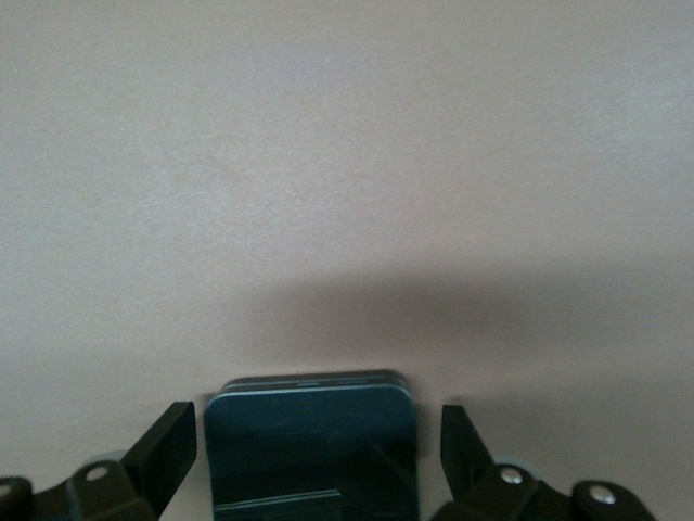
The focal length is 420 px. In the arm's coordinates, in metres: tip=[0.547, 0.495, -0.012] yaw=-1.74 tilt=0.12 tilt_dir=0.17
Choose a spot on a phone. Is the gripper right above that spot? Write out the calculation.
Phone: at (317, 447)
Spot straight below the gripper: (322, 415)
Offset right in the picture ~ 0.000 m
Offset up in the picture ~ -0.005 m
Picture right, in the arm's axes = (cos(yaw), sin(yaw)) = (cos(-1.74), sin(-1.74)) = (-0.168, -0.986)
Picture up, in the arm's axes = (-sin(yaw), cos(yaw)) = (0.986, -0.168)
Move = offset right * picture right + offset up * picture up = 0.000 * (-0.168, -0.986) + (-0.005) * (0.986, -0.168) = (-0.005, 0.001) m
New position = tip + move = (0.547, 0.495) + (-0.005, 0.001) = (0.542, 0.496) m
Distance to move = sqrt((-0.005)**2 + 0.001**2) = 0.005 m
Lined up (within 0.02 m)? 0.005 < 0.02, so yes
